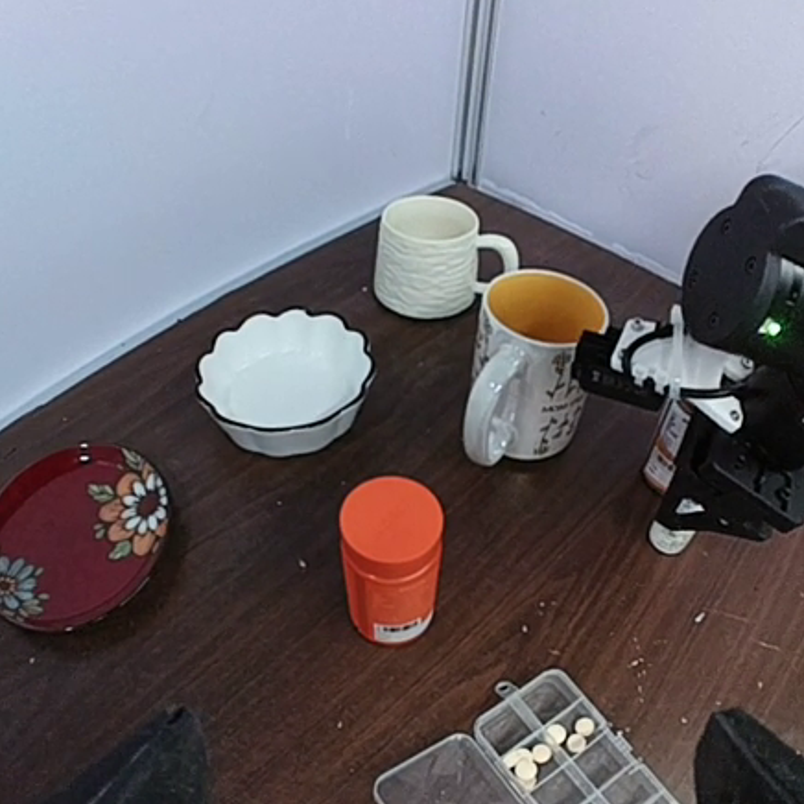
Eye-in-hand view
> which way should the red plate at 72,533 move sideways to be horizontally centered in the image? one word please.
right
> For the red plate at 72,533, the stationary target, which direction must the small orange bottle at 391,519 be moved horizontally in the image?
left
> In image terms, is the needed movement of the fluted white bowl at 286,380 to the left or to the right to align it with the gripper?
right
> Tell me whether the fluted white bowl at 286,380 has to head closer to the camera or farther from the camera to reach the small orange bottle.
closer
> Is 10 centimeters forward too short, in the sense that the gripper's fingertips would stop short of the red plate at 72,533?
yep
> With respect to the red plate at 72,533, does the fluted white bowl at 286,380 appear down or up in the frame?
up
